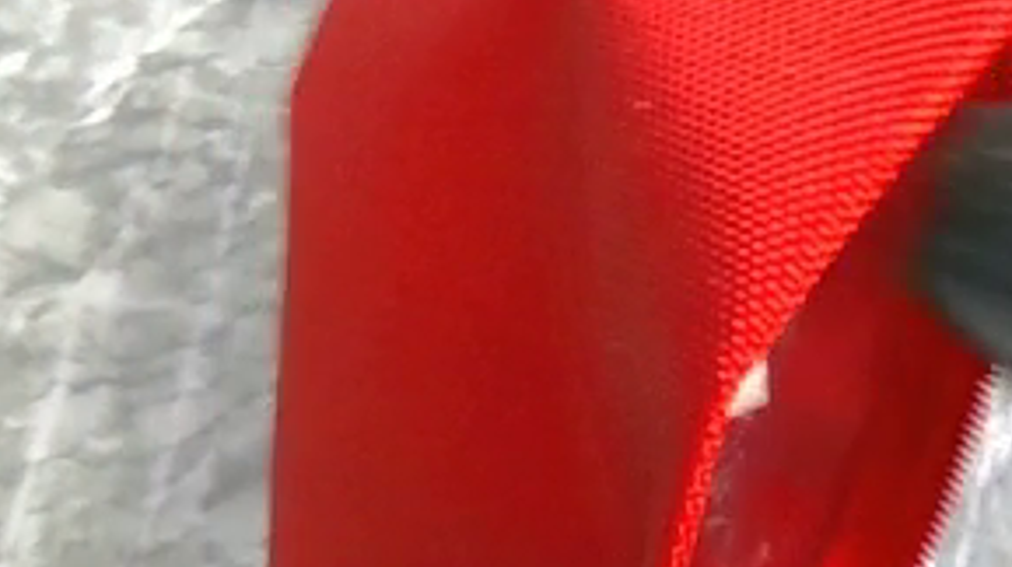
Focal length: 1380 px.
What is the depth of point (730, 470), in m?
0.193
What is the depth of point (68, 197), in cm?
30.6
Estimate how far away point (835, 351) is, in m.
0.190
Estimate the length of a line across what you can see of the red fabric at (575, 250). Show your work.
Actual size ~ 9.6 cm
Endpoints: (291, 147), (979, 397)
Size in the image = sqrt((979 - 291)**2 + (397 - 147)**2) = 732 px
